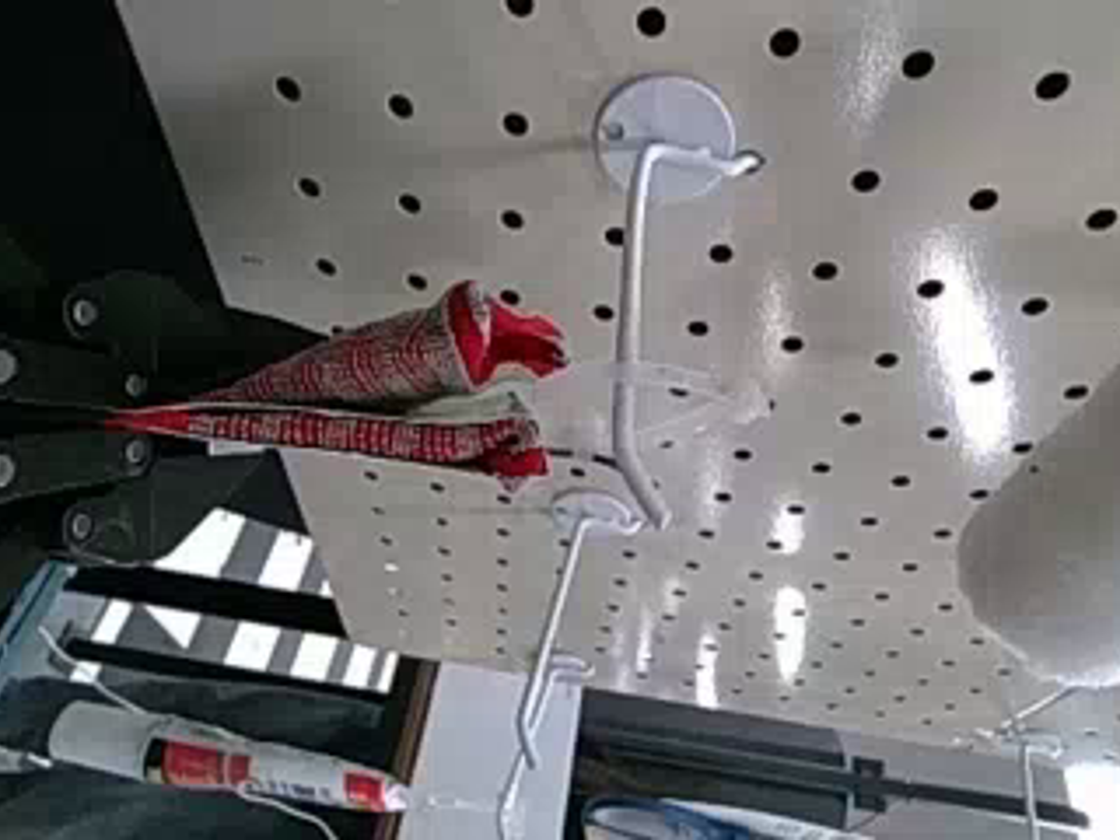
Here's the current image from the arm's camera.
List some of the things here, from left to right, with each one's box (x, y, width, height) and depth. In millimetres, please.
white red tube: [49, 704, 361, 108], 403 mm
white metal hook: [976, 686, 102, 154], 449 mm

